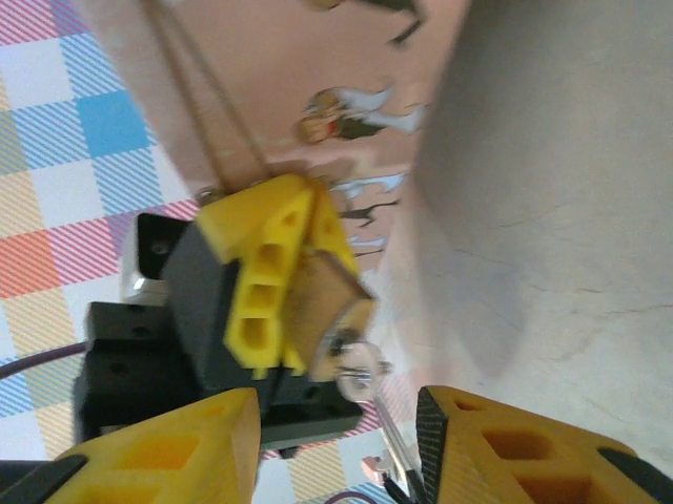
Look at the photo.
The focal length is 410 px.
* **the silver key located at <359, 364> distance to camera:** 11 centimetres
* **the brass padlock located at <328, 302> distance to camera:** 11 centimetres
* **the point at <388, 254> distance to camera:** 35 centimetres
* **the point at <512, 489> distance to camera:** 5 centimetres
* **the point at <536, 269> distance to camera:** 14 centimetres
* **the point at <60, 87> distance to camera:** 59 centimetres
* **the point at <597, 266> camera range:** 11 centimetres
